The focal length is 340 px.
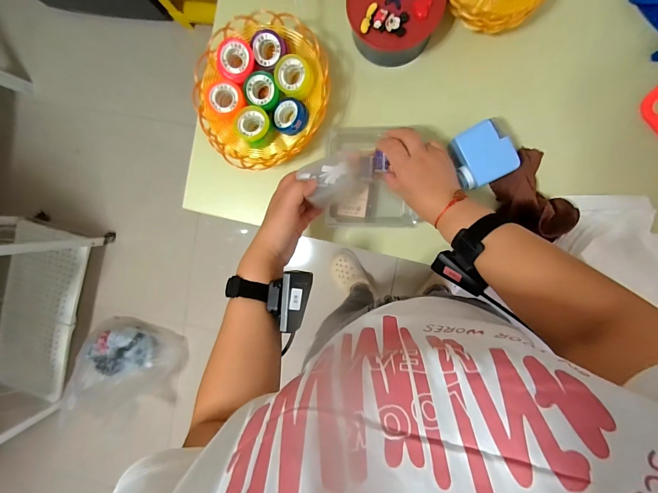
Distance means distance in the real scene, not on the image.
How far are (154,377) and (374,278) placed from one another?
98.2 centimetres

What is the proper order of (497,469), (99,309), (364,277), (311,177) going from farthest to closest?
1. (99,309)
2. (364,277)
3. (311,177)
4. (497,469)

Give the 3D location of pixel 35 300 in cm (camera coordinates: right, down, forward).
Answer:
(-123.5, 22.7, 141.5)

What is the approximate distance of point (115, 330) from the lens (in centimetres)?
138.9

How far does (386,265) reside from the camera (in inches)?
51.64

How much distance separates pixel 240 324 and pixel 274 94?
0.32 m

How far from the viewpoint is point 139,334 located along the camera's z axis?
4.665 feet

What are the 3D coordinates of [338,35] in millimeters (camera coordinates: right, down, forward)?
(15, -323, 513)

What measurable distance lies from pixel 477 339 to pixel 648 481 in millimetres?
107

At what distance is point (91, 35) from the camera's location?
4.805 ft

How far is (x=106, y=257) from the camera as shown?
4.869 ft

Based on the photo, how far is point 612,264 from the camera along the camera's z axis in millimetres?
470

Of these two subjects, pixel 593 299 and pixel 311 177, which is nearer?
pixel 593 299

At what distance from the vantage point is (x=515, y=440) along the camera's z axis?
0.17m

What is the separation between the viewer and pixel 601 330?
27.2 centimetres

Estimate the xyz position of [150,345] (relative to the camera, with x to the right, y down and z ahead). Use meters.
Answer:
(-0.733, 0.407, 1.377)

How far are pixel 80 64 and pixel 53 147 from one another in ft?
1.34

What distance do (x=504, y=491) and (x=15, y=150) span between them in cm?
200.5

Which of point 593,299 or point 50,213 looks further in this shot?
point 50,213

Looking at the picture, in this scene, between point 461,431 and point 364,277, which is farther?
point 364,277

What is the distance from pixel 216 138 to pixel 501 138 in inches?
15.96

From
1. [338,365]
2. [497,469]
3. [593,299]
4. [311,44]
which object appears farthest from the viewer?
[311,44]

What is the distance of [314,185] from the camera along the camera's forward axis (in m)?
0.41
